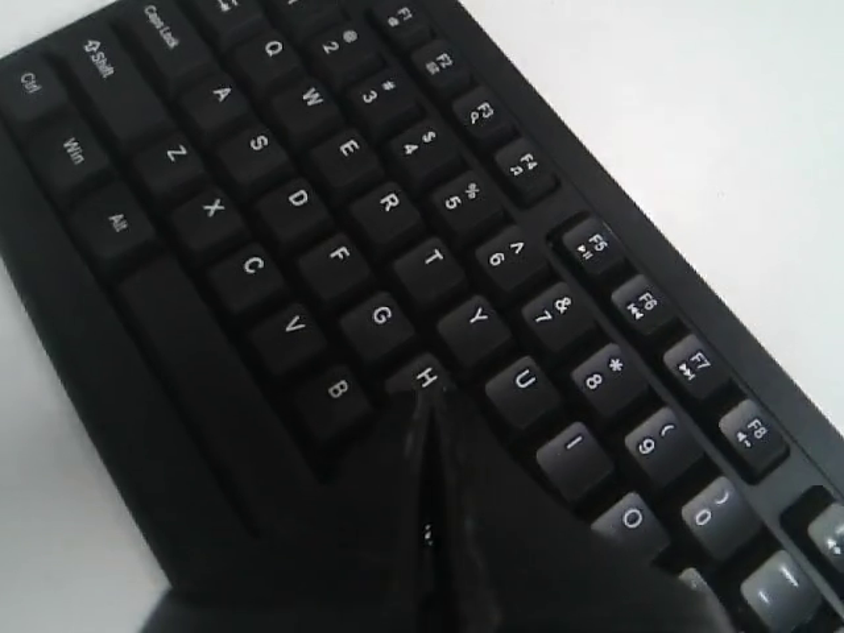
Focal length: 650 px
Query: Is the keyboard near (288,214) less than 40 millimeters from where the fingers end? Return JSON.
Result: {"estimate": false}
